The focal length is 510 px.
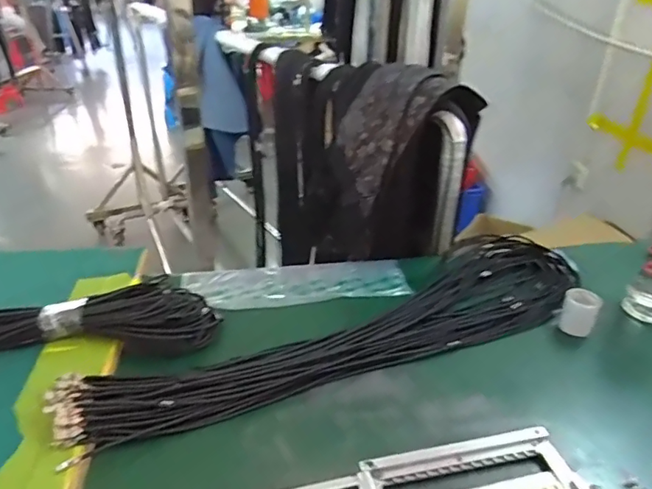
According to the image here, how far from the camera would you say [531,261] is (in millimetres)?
772

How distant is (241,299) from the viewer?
738mm

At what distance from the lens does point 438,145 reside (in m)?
0.773

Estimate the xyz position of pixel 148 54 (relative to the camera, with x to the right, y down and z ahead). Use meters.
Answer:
(-0.701, -0.749, 2.026)

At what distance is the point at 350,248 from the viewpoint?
3.034ft

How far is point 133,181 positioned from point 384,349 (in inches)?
77.61

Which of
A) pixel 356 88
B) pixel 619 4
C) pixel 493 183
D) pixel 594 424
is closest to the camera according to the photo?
pixel 594 424

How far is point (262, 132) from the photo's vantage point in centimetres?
135.8

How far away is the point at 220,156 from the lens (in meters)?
1.494

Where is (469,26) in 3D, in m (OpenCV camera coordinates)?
(0.498, -0.756, 1.776)

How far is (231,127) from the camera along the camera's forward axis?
1403 mm

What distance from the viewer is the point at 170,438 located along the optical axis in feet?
1.756

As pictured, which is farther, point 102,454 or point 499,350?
point 499,350

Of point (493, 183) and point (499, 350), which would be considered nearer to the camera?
point (499, 350)

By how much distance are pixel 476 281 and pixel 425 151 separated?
0.700 ft

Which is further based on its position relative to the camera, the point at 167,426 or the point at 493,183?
the point at 493,183

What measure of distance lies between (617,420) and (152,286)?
0.604 m

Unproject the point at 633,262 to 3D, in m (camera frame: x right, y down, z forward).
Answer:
(0.452, 0.026, 0.752)

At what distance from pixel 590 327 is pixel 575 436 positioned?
0.508 ft

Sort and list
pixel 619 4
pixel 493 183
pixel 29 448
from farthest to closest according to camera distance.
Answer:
pixel 493 183 → pixel 619 4 → pixel 29 448

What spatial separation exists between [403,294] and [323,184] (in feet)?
0.929

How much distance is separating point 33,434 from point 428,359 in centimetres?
44.4

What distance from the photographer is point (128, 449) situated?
522 mm
